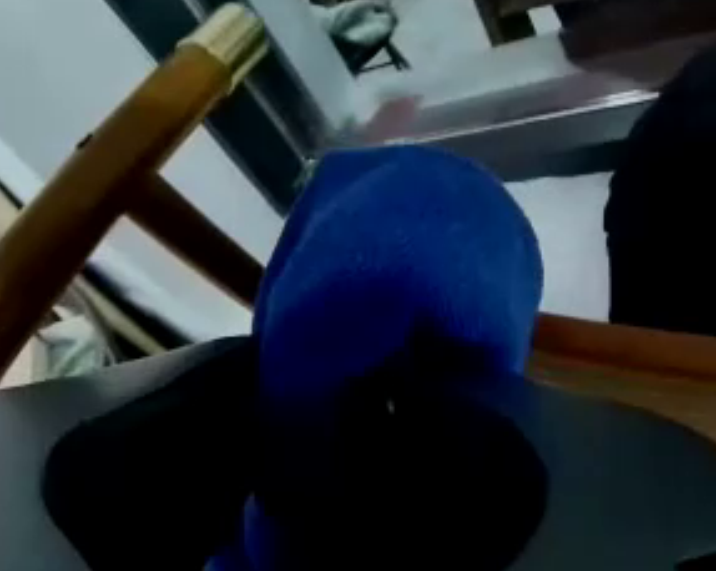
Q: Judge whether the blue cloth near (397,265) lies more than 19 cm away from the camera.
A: No.
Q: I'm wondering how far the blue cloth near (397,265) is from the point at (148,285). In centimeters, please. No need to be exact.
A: That's roughly 58 cm.
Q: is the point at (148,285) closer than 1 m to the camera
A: Yes.
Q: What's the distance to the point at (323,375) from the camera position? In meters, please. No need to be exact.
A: That's 0.09 m.
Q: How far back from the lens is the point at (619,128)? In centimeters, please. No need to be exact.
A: Close to 42 cm.
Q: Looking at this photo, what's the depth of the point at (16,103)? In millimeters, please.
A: About 308 mm.
